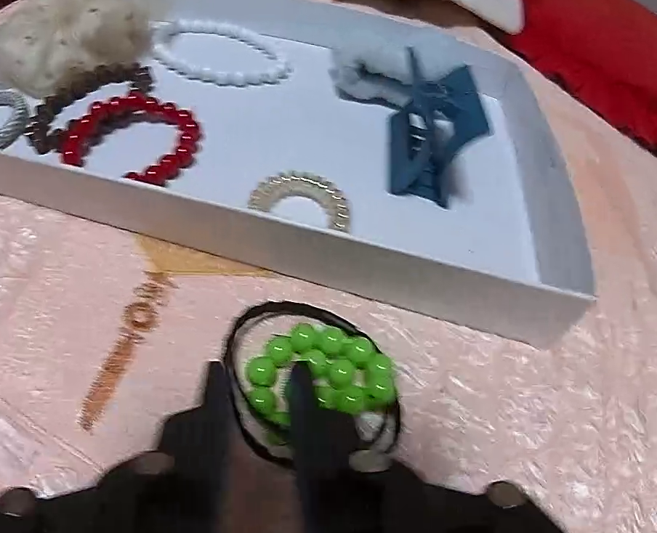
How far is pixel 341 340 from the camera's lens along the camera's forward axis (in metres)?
0.140

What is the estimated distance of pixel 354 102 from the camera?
0.792 feet

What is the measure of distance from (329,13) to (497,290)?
0.741 ft

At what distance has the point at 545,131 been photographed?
21.9 centimetres

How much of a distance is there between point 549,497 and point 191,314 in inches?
5.48

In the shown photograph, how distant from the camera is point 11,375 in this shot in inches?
4.47

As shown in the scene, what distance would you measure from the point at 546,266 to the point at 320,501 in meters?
0.153

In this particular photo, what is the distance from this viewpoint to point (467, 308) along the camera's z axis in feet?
0.501

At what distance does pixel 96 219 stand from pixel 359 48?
163 mm

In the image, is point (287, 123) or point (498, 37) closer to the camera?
point (287, 123)

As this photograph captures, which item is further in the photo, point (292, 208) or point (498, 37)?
point (498, 37)

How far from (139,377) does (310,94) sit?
7.05 inches

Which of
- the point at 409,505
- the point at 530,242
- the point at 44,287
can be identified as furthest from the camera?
the point at 530,242

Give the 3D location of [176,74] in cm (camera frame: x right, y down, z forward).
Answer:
(-8.4, -11.2, 23.1)

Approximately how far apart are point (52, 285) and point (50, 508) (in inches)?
3.80

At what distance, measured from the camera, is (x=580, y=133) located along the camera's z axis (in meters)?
0.292

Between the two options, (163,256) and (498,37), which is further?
(498,37)

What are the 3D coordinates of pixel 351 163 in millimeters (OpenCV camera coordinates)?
(11, -48, 206)

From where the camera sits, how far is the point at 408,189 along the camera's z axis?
19.9 cm

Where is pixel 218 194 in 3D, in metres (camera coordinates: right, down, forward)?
(-0.044, -0.029, 0.177)

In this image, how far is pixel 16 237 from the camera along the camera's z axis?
145 mm

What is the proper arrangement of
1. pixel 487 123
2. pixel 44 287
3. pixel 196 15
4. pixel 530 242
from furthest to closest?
1. pixel 196 15
2. pixel 530 242
3. pixel 487 123
4. pixel 44 287

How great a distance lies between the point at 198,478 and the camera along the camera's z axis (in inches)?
3.07
